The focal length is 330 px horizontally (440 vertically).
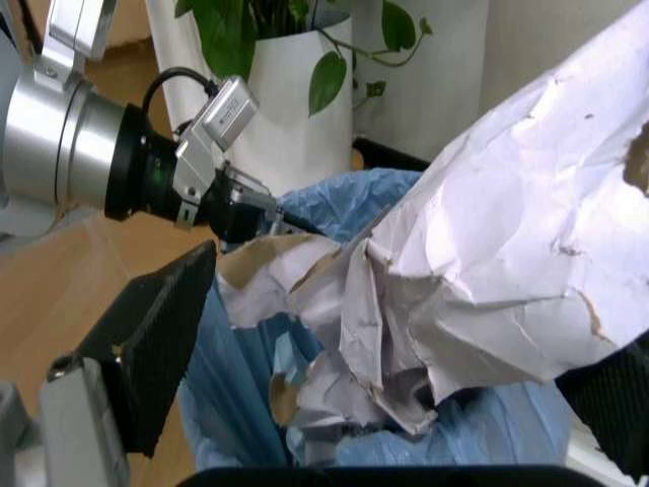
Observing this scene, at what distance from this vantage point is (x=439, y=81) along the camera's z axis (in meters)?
0.932

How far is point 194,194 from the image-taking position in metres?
0.265

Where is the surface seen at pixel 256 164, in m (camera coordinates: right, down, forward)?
(-0.163, -0.153, 0.815)

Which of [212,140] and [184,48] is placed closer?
[212,140]

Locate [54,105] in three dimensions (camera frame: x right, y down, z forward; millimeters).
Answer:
(-183, -73, 221)

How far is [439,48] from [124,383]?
1.013 m

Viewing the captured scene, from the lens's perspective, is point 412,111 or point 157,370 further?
point 412,111

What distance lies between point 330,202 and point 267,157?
0.503 metres

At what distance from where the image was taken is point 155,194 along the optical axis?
26.0 centimetres

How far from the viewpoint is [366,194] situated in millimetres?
329

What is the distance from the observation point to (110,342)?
0.240 ft

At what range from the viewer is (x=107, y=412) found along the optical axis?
0.218ft

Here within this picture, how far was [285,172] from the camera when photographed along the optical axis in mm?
809

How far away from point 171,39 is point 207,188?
0.881 meters

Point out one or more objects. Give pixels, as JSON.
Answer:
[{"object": "paper", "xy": [506, 255]}]

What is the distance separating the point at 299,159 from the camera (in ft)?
2.622

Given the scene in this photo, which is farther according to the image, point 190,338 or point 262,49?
point 262,49

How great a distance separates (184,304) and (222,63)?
0.613 m
